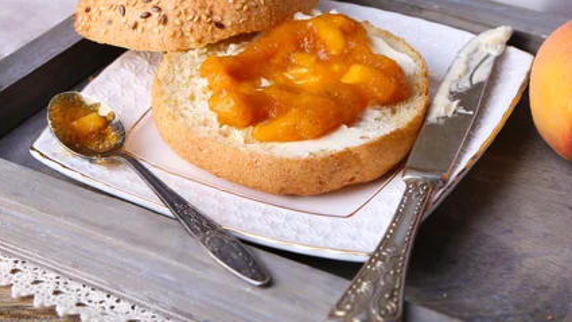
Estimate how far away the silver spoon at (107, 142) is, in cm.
64.5
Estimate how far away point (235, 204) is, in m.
0.650
